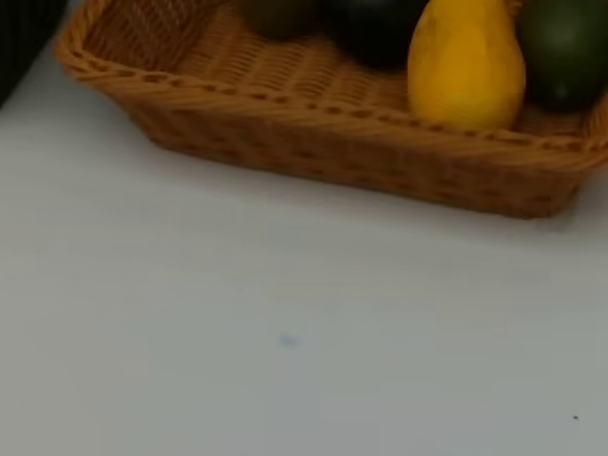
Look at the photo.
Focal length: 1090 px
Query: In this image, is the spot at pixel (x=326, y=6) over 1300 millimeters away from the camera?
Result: no
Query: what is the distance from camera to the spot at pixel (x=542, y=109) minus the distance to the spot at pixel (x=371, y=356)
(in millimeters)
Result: approximately 107 millimeters
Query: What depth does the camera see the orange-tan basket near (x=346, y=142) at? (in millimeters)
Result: approximately 547 millimeters
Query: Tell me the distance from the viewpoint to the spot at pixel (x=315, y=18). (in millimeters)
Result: approximately 659 millimeters
